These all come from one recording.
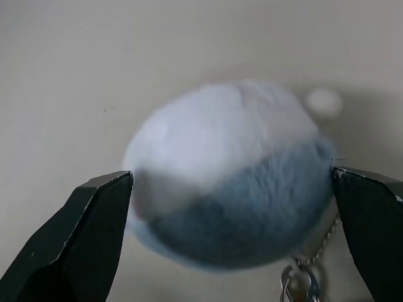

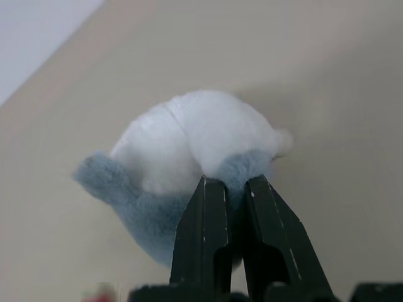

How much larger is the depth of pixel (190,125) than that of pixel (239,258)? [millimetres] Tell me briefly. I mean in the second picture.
Seen from the camera, pixel (190,125) lies further off than pixel (239,258) by about 20 mm.

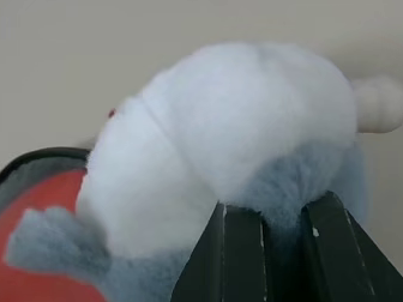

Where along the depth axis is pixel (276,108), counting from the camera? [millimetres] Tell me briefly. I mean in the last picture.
The distance from the camera to pixel (276,108) is 80 mm.

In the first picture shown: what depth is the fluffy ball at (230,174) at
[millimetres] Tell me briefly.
The distance between the lens and the fluffy ball at (230,174) is 86 mm.

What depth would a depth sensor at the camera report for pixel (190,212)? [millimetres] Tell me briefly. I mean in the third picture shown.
Seen from the camera, pixel (190,212) lies at a depth of 91 mm.

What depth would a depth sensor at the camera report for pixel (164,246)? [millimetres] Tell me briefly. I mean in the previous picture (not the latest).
Pixel (164,246) lies at roughly 96 mm from the camera.

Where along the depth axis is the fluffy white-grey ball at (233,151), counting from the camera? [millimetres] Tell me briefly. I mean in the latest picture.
The distance from the camera to the fluffy white-grey ball at (233,151) is 81 mm.

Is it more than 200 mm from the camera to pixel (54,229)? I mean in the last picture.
no

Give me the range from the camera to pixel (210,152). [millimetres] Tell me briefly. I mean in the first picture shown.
The distance from the camera to pixel (210,152) is 88 mm.

